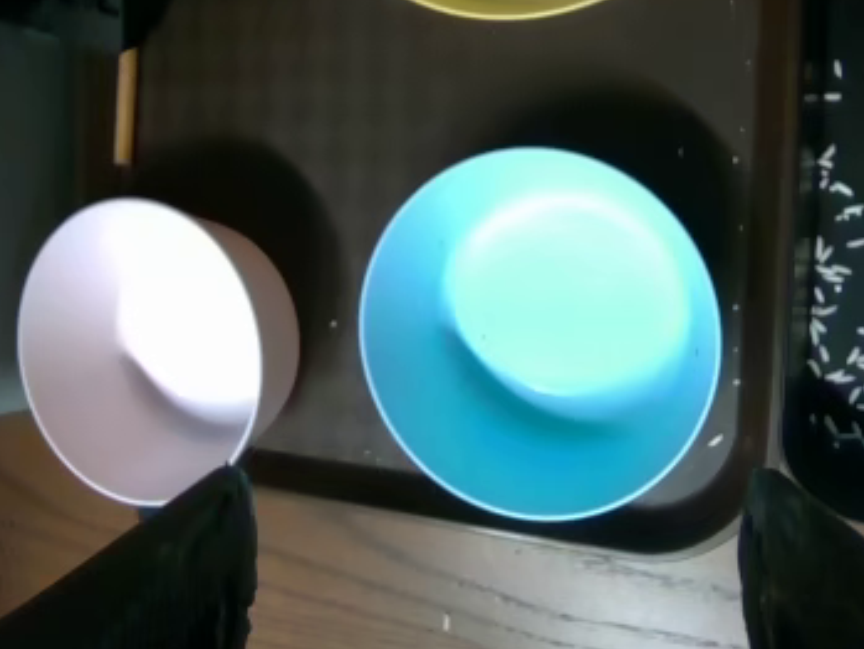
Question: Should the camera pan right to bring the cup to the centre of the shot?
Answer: No.

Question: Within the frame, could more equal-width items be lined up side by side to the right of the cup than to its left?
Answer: Yes.

